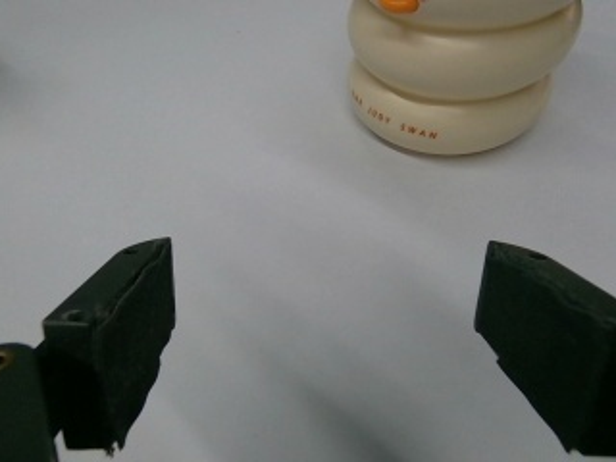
- Point <133, 293>: less than 10 centimetres from camera? Yes or no?
- Yes.
- Point <128, 133> is how far from point <210, 116>? Spell it out.
- Five centimetres.
- Distance between point <133, 293> and point <14, 74> please
Spell it out.
- Thirty-three centimetres.
